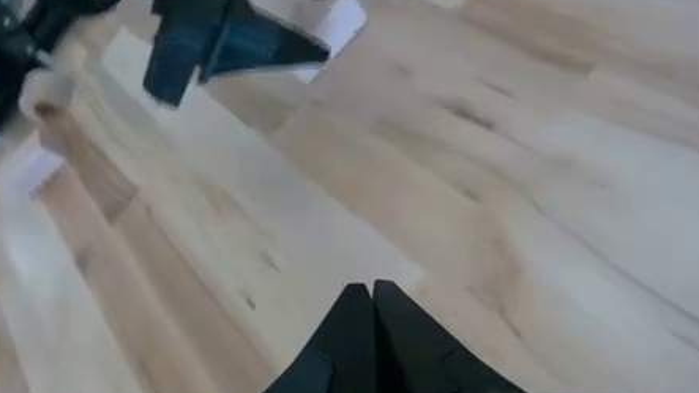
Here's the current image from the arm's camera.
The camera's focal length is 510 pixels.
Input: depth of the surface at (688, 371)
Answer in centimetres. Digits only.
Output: 19.8
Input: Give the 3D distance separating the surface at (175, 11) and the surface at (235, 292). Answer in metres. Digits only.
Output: 0.166
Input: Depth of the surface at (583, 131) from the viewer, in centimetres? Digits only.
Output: 25.5
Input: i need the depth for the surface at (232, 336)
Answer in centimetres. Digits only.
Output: 30.2
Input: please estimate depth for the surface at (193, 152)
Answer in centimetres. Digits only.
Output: 38.7
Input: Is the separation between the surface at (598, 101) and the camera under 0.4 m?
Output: yep
